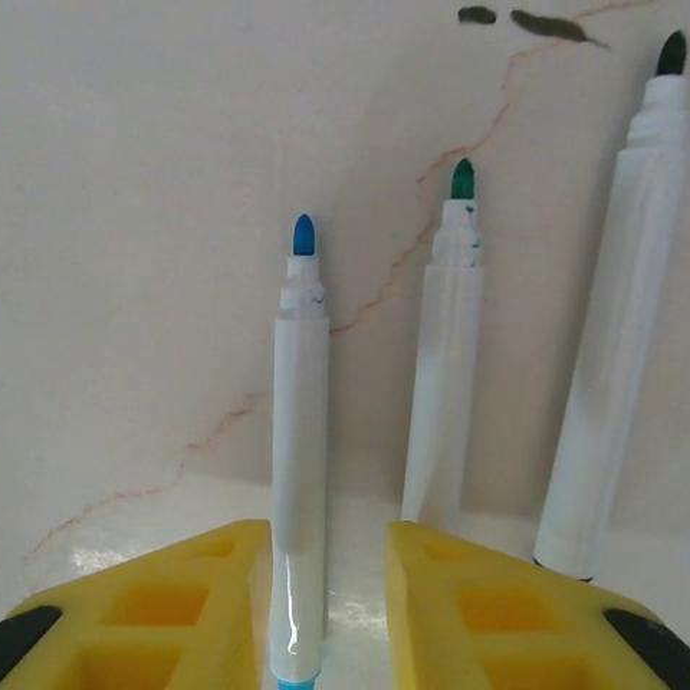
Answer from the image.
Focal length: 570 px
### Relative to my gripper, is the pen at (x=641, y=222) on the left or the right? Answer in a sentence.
Aligning the TCP with the pen at (x=641, y=222) requires a shift to the right.

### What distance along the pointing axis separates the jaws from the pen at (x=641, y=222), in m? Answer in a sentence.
Along where the gripper points, the separation between its tips and the pen at (x=641, y=222) is 0.013 meters.

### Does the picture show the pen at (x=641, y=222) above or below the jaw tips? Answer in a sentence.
In the picture, the pen at (x=641, y=222) is above the jaw tips.

